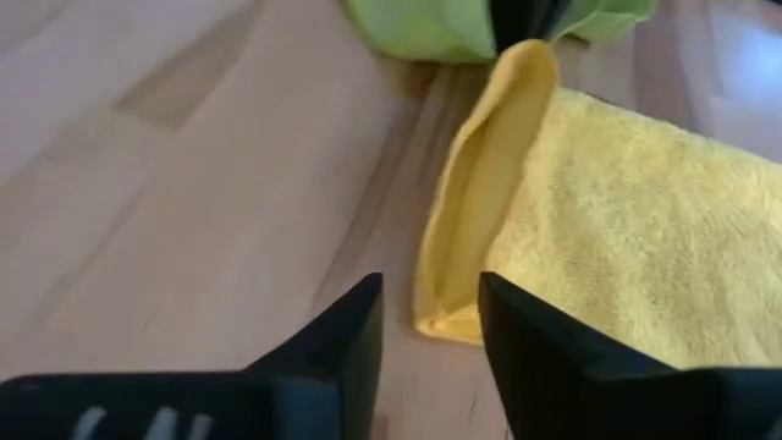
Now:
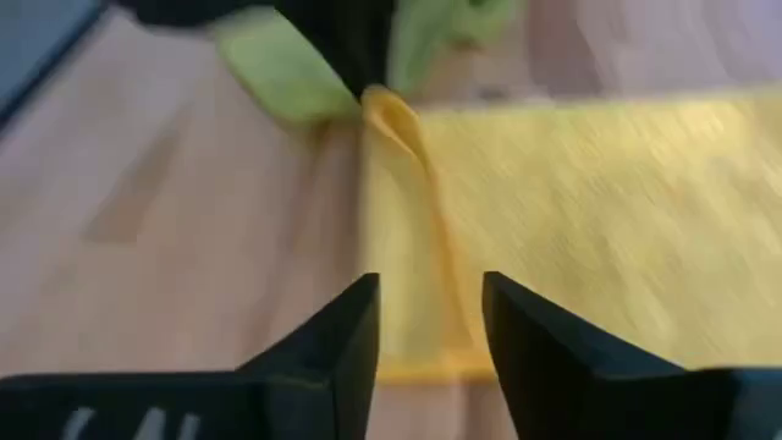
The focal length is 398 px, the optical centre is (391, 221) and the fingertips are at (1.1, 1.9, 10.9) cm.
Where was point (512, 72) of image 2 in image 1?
[616, 84]
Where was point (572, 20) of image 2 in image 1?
[674, 58]
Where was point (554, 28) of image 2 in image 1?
[658, 57]
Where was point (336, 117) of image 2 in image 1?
[446, 65]
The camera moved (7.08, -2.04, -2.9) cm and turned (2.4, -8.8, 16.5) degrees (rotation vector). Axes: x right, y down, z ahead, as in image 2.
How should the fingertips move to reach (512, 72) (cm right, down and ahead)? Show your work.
In image 1: (616, 84)
Lens distortion: small
Without the rotation = (616, 84) rotated by (-2.4, 8.8, -16.5) degrees = (647, 18)
Shift in x = 647 - 512 = 135 px
Pixels from centre = 647 - 391 = 256 px
Depth = (focal length * move right - pixels from centre * move ahead) / shift = (398 * 7.08 - 256 * (-2.9)) / 135 = (2817.84 - (-742.4)) / 135 = 3560.24 / 135 = 26.4 cm
Right of the camera = (x - centre x) * depth / focal length = (512 - 391) * 26.4 / 398 = 8.0 cm
Down from the camera = (y - centre y) * depth / focal length = (72 - 221) * 26.4 / 398 = -9.9 cm
From the fingertips = (right, down, depth) - fingertips = (8.0, -9.9, 26.4) - (1.1, 1.9, 10.9) = (6.9, -11.8, 15.5) cm
Would the fingertips close on that exact spot? no
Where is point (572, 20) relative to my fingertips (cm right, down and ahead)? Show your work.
In image 1: (674, 58)
Lens distortion: small
Without the rotation = (674, 58) rotated by (-2.4, 8.8, -16.5) degrees = (704, -31)
Shift in x = 704 - 572 = 132 px
Pixels from centre = 704 - 391 = 313 px
Depth = (focal length * move right - pixels from centre * move ahead) / shift = (398 * 7.08 - 313 * (-2.9)) / 132 = (2817.84 - (-907.7)) / 132 = 3725.54 / 132 = 28.2 cm
Right of the camera ~ 13.0 cm
Down from the camera ~ -14.4 cm
From the fingertips = (right, down, depth) - fingertips = (13.0, -14.4, 28.2) - (1.1, 1.9, 10.9) = (11.9, -16.3, 17.3) cm
Would the fingertips close on that exact spot? no
